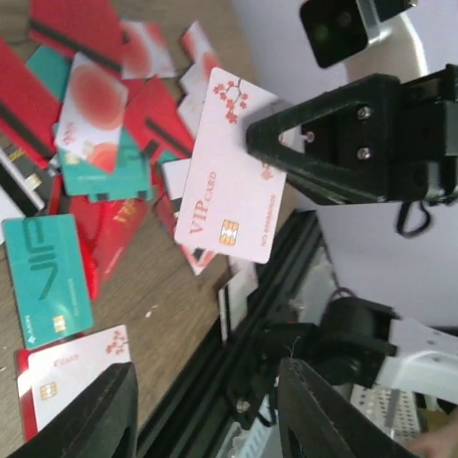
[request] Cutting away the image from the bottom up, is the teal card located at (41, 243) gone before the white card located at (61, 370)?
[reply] No.
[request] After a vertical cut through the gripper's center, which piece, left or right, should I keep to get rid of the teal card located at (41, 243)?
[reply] Right.
